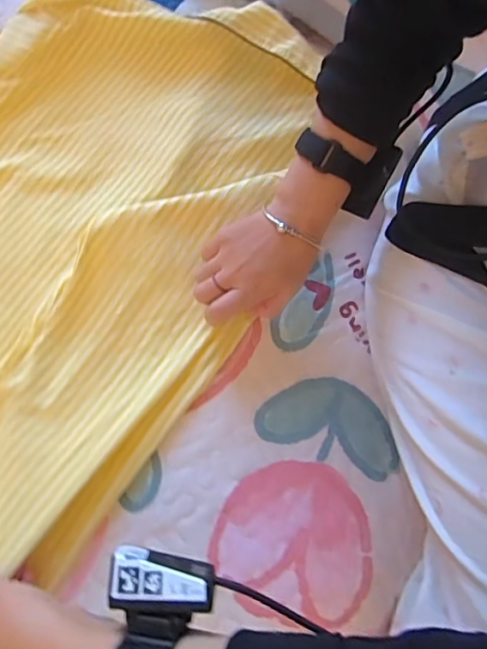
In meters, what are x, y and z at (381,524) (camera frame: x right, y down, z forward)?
(0.117, 0.167, 0.505)

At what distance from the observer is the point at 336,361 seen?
1.689ft

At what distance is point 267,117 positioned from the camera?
511mm

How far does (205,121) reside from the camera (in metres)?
0.501

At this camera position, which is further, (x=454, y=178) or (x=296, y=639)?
(x=454, y=178)

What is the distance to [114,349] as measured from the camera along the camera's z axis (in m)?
0.480

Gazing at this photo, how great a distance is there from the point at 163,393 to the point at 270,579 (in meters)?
0.178

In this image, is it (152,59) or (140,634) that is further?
(152,59)

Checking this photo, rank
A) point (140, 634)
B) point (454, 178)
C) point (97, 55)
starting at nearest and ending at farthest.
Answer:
1. point (140, 634)
2. point (454, 178)
3. point (97, 55)

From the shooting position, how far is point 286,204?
0.431 metres

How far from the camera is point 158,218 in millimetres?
477

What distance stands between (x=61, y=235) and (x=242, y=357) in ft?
0.730

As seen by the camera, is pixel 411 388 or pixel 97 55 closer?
pixel 411 388

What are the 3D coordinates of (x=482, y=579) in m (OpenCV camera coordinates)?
(0.151, 0.158, 0.386)

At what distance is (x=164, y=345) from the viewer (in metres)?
0.486

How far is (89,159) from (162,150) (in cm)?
8.0

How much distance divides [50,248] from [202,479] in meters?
0.269

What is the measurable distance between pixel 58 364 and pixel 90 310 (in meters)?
0.059

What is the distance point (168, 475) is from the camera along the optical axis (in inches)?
18.95

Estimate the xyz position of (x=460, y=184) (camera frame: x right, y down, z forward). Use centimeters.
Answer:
(17.6, -12.3, 41.9)

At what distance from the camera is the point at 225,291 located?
0.450 metres

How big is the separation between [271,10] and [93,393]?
438 millimetres

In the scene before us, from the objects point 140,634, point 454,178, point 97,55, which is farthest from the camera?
point 97,55
